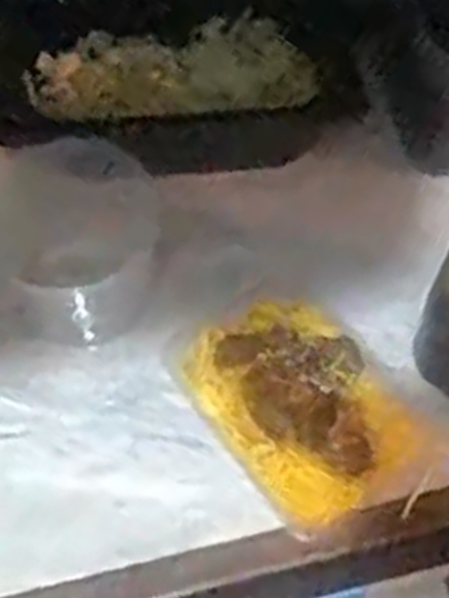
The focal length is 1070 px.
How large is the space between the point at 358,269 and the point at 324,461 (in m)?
0.172

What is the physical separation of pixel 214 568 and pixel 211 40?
39.4 cm

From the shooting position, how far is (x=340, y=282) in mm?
803

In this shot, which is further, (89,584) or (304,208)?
(304,208)

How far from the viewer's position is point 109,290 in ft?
2.549

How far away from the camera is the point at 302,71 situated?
84.0 cm

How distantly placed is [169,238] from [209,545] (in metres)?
0.220

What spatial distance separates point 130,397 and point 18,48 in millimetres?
297

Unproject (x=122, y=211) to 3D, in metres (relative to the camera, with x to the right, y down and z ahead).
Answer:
(-0.074, -0.064, 0.791)

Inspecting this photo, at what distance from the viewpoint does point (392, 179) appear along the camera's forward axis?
2.676 ft

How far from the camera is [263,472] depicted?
0.692 meters

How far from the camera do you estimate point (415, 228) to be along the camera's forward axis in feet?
2.664

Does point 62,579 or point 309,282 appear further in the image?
point 309,282

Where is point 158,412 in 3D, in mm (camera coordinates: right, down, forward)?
(-43, 74, 741)

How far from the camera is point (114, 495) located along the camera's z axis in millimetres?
715

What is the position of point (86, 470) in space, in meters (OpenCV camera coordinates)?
(-0.088, 0.109, 0.728)

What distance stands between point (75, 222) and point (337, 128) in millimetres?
208

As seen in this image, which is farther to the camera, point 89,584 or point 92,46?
point 92,46

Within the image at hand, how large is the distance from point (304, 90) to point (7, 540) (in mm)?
381

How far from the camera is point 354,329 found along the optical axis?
76.6 centimetres

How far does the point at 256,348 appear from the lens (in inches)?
28.46
